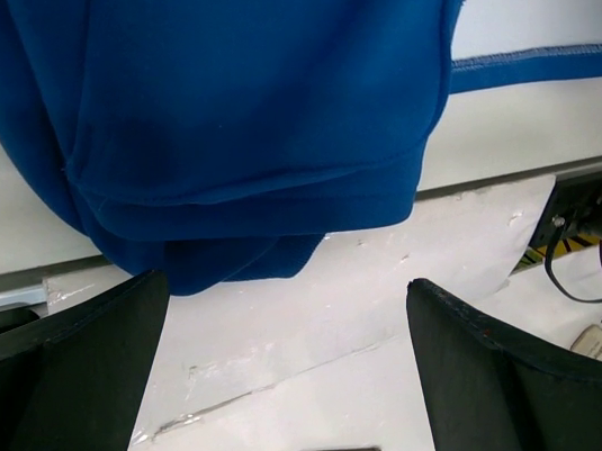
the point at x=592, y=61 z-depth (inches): 12.8
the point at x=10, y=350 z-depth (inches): 3.2
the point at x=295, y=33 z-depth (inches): 6.1
